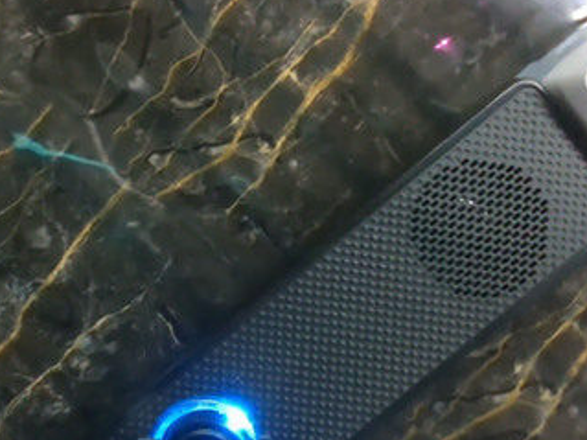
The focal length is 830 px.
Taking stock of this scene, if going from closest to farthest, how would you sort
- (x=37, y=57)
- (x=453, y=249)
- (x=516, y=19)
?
(x=453, y=249), (x=37, y=57), (x=516, y=19)

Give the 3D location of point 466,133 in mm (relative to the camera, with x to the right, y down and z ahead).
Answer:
(53, -27, 264)

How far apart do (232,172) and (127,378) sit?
0.288 ft

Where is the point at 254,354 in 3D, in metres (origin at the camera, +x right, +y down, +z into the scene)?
(-0.012, 0.042, 0.260)

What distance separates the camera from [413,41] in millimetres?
318

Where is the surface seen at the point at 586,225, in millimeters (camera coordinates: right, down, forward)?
(91, 2, 271)

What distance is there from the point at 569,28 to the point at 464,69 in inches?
1.67

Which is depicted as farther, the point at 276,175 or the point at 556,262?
the point at 276,175

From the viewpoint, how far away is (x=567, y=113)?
269 millimetres

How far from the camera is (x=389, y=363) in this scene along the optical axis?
0.27 meters

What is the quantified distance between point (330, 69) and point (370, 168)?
40 mm

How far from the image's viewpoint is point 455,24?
320mm

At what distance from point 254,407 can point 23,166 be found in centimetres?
12.5

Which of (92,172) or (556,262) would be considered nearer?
(556,262)

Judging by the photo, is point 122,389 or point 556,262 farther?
point 122,389

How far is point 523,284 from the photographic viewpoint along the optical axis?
0.27 metres

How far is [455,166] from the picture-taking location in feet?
0.86

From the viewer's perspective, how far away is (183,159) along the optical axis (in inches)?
12.16

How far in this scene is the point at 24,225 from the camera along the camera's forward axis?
0.30m

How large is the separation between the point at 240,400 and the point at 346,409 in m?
0.03

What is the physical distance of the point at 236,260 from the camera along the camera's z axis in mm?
314

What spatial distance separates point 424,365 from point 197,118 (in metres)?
0.12

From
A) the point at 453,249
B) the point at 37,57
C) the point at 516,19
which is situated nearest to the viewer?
the point at 453,249
